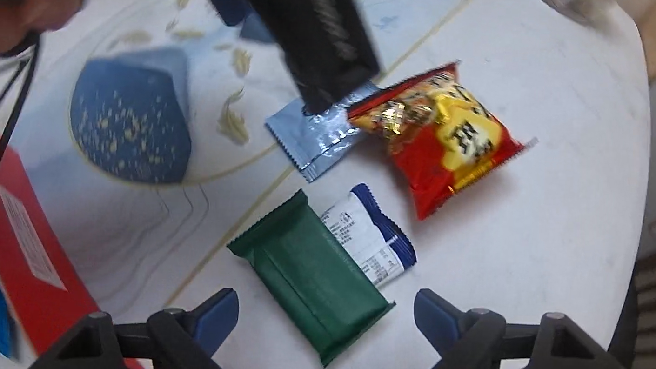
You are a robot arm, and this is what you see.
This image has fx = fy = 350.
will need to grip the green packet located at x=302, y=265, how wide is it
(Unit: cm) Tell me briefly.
The physical width of the green packet located at x=302, y=265 comes out to 4.7 centimeters.

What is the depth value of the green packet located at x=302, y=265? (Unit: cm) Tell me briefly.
The depth of the green packet located at x=302, y=265 is 19.0 centimeters.

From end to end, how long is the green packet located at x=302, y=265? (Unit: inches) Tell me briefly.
Taking its longest dimension, the green packet located at x=302, y=265 measures about 3.4 inches.

